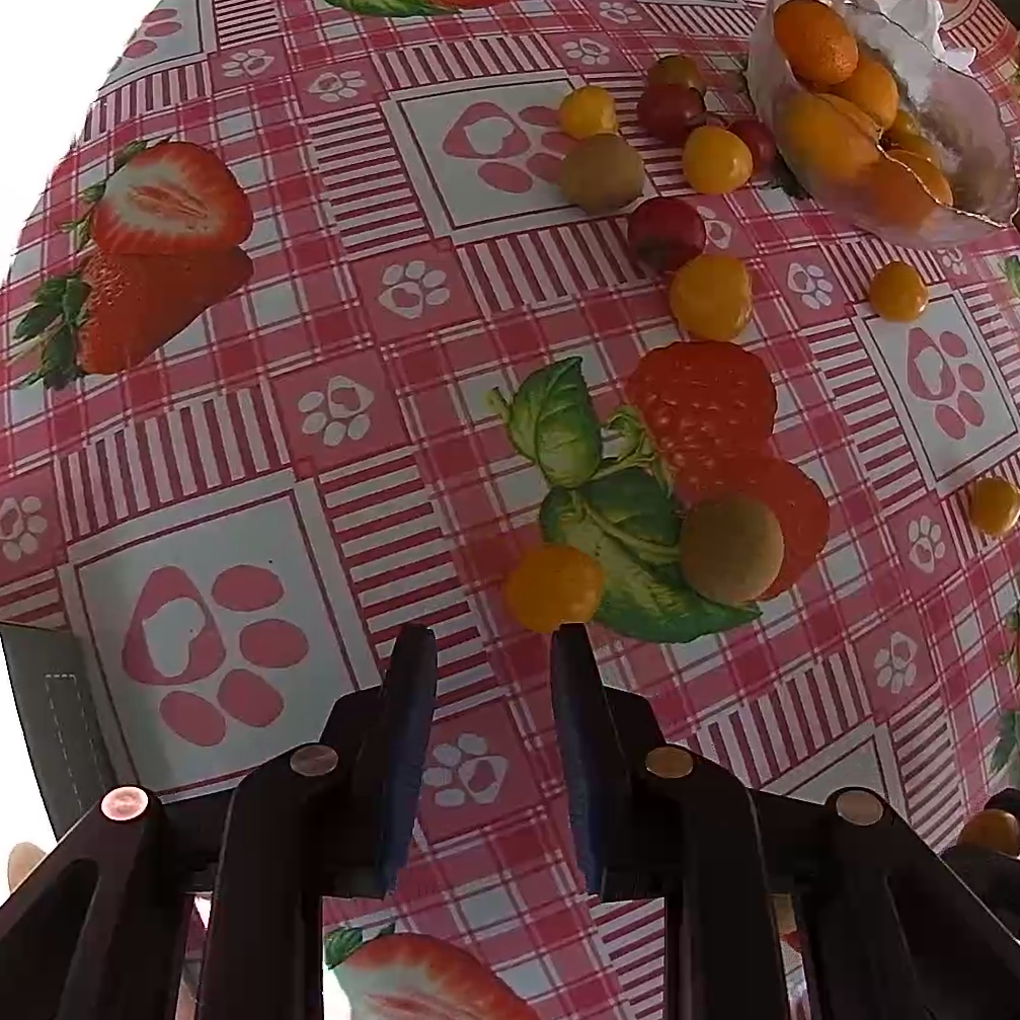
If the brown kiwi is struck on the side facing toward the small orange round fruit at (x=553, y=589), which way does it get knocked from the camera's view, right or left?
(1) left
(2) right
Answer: 2
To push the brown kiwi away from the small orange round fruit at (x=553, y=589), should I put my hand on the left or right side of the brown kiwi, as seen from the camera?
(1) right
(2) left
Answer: 2
